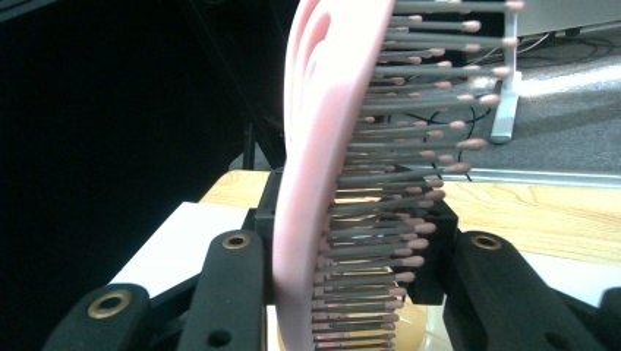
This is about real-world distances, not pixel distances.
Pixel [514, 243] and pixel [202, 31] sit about 45.9 in from each other.
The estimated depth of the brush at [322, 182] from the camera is 2.2 in.
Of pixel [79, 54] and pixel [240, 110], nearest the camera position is pixel [79, 54].
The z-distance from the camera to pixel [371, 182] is 2.7 in.
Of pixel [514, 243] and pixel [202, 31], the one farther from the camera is pixel [202, 31].
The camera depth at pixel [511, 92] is 54.5 in.
